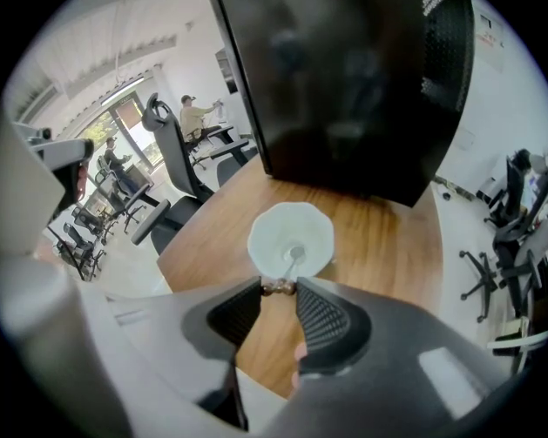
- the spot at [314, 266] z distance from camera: 13.5 cm.
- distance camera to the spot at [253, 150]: 111.9 cm.
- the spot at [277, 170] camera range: 33.0 cm.
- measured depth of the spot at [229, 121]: 236.0 cm.
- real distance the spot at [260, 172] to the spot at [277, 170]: 9.0 cm.
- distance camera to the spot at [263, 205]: 31.4 cm.
